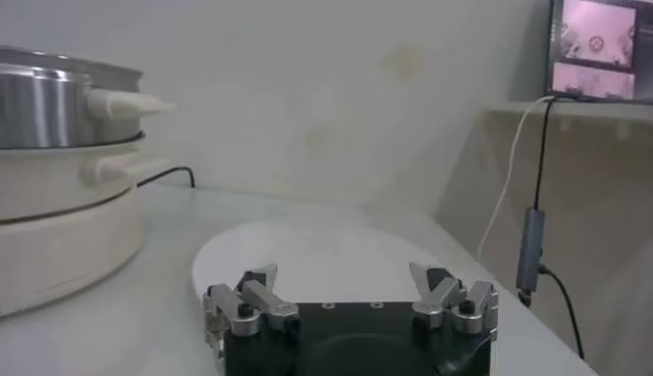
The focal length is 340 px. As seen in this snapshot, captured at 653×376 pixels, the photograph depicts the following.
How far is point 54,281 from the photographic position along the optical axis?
0.982 feet

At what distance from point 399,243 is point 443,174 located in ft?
1.035

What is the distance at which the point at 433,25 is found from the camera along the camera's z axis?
68.5 cm

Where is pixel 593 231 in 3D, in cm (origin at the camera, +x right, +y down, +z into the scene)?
(52.0, 7.3, 65.5)

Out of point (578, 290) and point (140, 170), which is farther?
point (578, 290)

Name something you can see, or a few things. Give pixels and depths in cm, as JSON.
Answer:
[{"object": "bare white plate", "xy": [307, 240], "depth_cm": 51.0}, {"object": "steamer", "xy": [51, 103], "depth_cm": 26.8}, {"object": "laptop", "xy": [601, 46], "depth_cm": 68.0}]

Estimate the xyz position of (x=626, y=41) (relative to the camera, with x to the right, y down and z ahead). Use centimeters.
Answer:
(61.3, -31.3, 68.6)

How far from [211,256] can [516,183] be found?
2.193 ft

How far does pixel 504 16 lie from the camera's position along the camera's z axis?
0.690 m

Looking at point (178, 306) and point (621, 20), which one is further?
point (621, 20)

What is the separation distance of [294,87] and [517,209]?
0.570m

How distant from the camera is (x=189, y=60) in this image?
0.681 metres

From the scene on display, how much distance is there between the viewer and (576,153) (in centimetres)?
65.4

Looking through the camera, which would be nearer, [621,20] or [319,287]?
[319,287]

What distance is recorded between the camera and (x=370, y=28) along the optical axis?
682 millimetres

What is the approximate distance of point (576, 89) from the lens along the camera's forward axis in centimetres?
67.3

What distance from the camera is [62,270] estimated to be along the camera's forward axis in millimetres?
303

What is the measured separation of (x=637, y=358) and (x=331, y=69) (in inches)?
31.86
